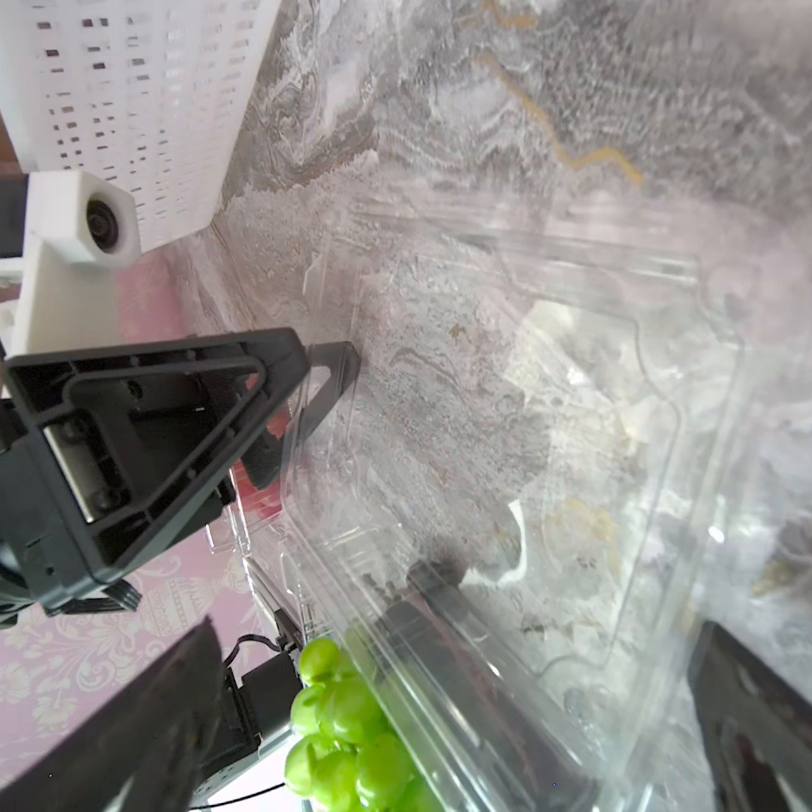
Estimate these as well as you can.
Operator: Wrist camera view: which way, up or down, to aim the gripper at the white basket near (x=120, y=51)?
Robot: Up.
Operator: Would you say the container near (x=497, y=537) is less than 50 mm from the gripper's fingertips? Answer yes or no.
Robot: No.
Operator: Give me the range from the camera to the white basket. I need it in mm.
Robot: 184 mm.
Operator: In which direction and by how much should the end effector translate sideways to align with the white basket, in mm?
Robot: 129 mm left.
